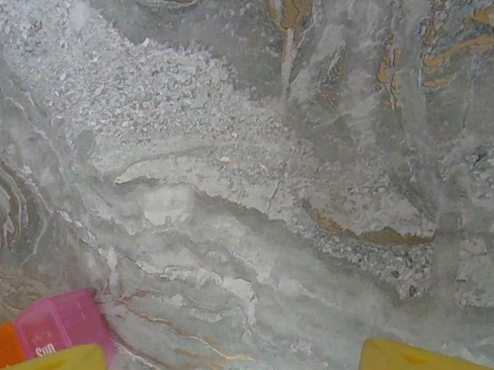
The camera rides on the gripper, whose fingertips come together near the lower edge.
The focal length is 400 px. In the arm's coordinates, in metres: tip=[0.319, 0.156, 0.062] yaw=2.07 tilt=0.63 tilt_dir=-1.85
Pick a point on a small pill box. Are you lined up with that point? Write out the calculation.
Small pill box: pixel (61, 325)
Going straight down, the gripper lands at: (296, 312)
Gap right in the image ≈ -0.088 m
Gap up in the image ≈ -0.009 m
Image right, in the arm's axes = (cos(yaw), sin(yaw)) = (cos(2.07), sin(2.07)) = (-0.479, 0.878)
Image up, in the arm's axes = (-sin(yaw), cos(yaw)) = (-0.878, -0.479)
Move = gap right · image right + gap up · image up = -0.088 · (-0.479, 0.878) + (-0.009) · (-0.878, -0.479) = (0.050, -0.073) m
Goal = tip + move = (0.319, 0.156) + (0.050, -0.073) = (0.369, 0.083) m
Distance to move = √(0.050² + (-0.073)²) = 0.088 m
Lined up (within 0.02 m)? 0.088 ≥ 0.02, so no
